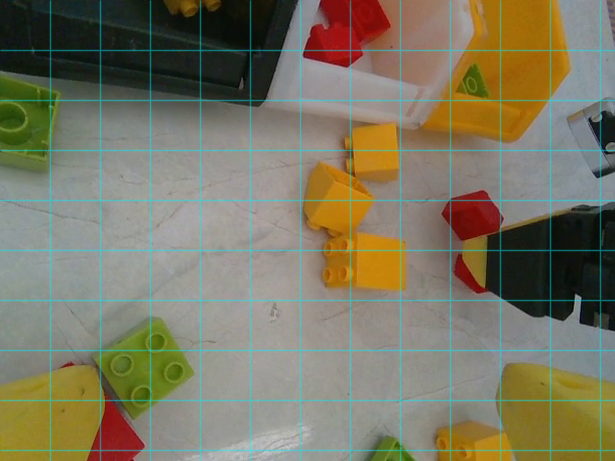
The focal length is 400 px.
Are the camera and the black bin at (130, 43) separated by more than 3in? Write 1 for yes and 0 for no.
1

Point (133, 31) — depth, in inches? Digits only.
6.5

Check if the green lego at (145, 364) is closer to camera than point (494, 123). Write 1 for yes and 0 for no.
1

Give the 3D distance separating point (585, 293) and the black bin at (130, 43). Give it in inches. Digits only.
10.3

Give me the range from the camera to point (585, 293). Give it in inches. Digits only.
8.6

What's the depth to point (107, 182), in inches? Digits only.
7.5

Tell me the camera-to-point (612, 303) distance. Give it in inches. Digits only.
8.3

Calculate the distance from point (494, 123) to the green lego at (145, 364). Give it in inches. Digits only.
11.8

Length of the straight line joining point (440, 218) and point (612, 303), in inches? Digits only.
5.2

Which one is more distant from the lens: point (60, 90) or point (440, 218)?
point (440, 218)

